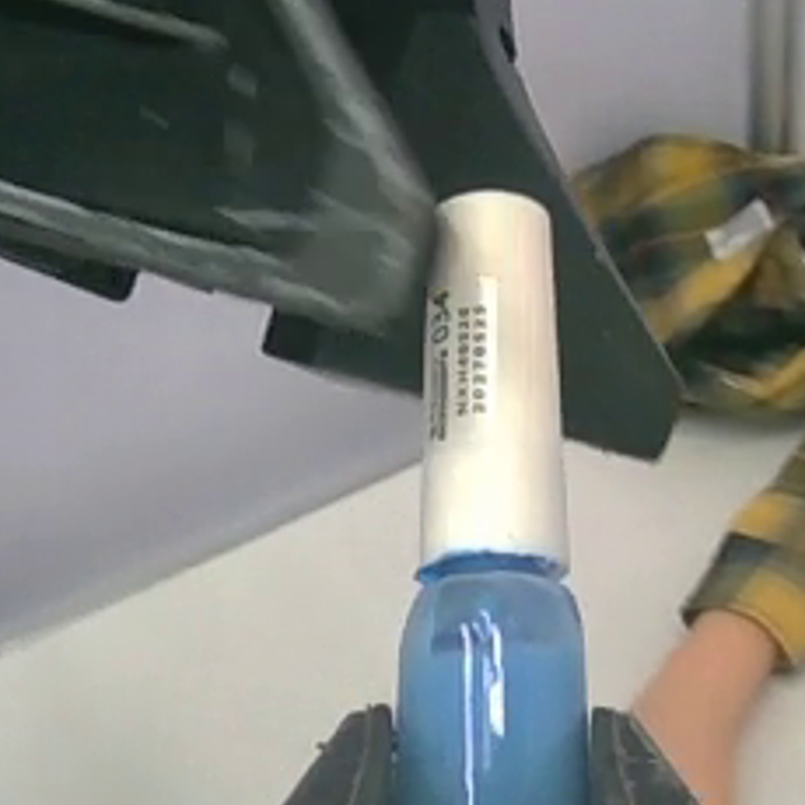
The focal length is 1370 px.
Is the white cap at (x=491, y=302) narrow enough to fit in a gripper that opens to 1 in? (Y/N)
Y
Down or up: in the picture, where is the small blue bottle compared with the white cap at (x=491, y=302)?
down
